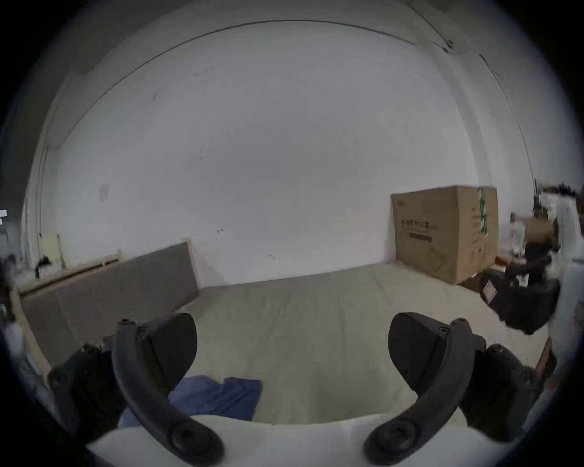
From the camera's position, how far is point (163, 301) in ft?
2.276

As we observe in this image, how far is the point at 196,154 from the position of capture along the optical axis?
1.044m

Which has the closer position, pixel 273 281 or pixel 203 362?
pixel 203 362

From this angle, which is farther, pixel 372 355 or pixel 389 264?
pixel 389 264

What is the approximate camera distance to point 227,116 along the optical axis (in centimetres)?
101.0

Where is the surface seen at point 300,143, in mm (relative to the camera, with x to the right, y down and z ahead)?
(55, -603, 1053)

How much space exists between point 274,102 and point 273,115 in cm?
11.3

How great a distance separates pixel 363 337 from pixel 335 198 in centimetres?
85.6

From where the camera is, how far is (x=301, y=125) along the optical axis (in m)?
1.033

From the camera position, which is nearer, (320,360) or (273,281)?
(320,360)

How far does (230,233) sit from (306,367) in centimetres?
94.1

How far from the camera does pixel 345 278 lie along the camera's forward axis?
0.990 meters

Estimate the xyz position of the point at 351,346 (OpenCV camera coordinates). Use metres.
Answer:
(0.185, 0.350, 0.445)

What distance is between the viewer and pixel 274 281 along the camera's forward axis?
1127 mm

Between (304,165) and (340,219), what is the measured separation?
43.0 cm

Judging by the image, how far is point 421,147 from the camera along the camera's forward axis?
1048 mm

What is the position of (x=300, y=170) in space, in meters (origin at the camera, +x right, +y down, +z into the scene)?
(0.054, -0.418, 1.079)

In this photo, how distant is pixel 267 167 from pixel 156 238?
1040mm

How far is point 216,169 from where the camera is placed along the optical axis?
1.065 metres

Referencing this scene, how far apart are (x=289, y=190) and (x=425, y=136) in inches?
50.57

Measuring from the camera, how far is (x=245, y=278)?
1.159m
